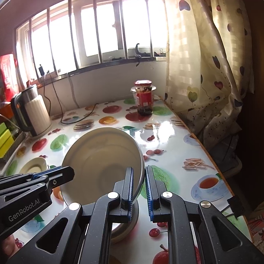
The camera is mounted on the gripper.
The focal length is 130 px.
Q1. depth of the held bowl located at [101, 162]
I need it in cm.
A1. Close to 16 centimeters.

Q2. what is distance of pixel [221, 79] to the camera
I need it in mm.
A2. Roughly 463 millimeters.

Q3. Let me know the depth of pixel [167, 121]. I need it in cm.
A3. I'd say 45 centimeters.

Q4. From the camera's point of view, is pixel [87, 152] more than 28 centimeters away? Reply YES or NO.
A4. NO

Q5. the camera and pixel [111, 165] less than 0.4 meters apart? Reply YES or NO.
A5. YES

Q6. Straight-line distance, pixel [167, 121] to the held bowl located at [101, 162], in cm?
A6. About 35 centimeters, straight-line.

